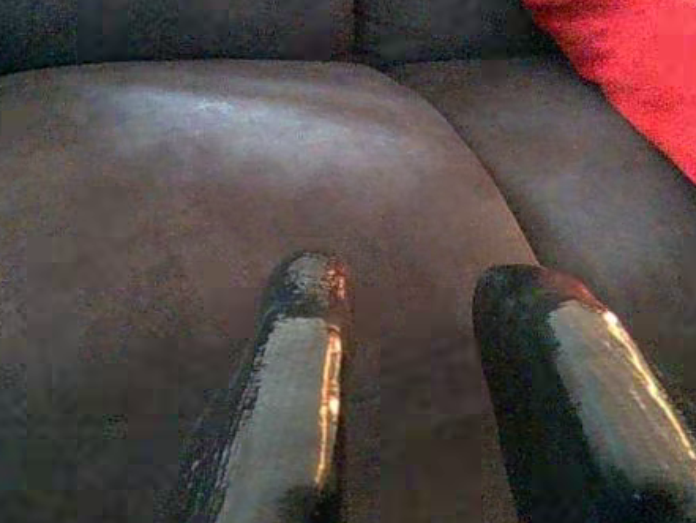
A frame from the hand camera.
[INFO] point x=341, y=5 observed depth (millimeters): 787
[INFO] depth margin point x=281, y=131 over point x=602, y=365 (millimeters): 453
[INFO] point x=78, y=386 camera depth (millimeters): 350
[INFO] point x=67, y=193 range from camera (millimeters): 422
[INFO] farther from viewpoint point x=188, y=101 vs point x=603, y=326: point x=188, y=101
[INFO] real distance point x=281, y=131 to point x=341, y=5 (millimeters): 345
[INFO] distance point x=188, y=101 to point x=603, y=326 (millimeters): 536
